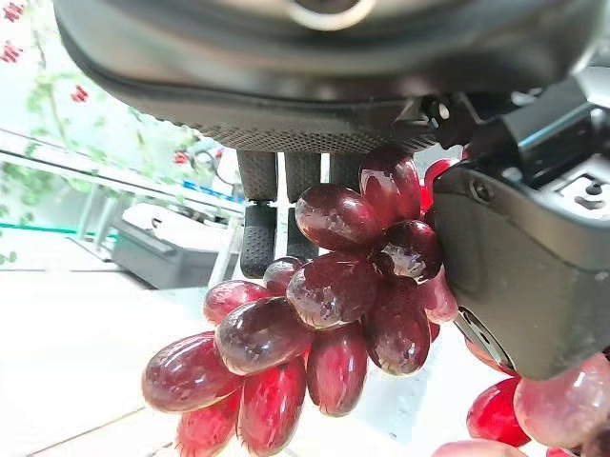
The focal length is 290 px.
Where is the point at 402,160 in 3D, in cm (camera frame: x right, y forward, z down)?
(2.7, 9.4, -2.5)

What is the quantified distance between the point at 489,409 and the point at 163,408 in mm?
106

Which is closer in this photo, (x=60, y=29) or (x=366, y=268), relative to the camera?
(x=60, y=29)

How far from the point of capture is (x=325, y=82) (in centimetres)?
5.0

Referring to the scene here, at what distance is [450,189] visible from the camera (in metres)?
0.070

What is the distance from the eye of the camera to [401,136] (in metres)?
0.083

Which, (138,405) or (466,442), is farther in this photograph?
(138,405)

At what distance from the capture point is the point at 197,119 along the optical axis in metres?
0.062

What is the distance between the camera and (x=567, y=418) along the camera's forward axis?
0.073m

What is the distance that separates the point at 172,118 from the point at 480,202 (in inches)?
2.73

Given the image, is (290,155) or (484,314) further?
(290,155)

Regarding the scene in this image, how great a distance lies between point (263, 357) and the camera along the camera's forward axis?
7.6 centimetres

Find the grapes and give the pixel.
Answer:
[325,315]

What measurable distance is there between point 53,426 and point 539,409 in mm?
465

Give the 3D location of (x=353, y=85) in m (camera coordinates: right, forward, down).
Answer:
(0.006, 0.051, -0.027)

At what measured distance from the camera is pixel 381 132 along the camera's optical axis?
0.080 m

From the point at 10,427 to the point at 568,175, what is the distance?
1.612 feet

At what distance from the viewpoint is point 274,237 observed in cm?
13.9
